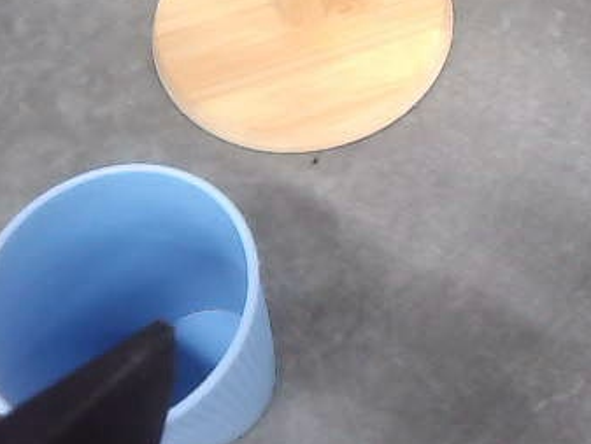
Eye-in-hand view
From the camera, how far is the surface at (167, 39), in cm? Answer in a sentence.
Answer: Along the camera's viewing axis, the surface at (167, 39) is 39 cm out.
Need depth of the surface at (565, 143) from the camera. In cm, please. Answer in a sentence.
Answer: The surface at (565, 143) has a depth from the camera of 35 cm.
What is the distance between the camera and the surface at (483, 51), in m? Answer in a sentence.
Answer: From where the picture was taken, the surface at (483, 51) is about 0.38 m away.
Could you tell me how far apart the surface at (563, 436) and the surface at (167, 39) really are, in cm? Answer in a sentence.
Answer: Going straight from the surface at (563, 436) to the surface at (167, 39) covers 26 cm.
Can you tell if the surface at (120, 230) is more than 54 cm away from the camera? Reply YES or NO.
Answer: NO.
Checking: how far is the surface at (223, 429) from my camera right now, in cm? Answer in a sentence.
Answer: The distance from the camera to the surface at (223, 429) is 29 cm.
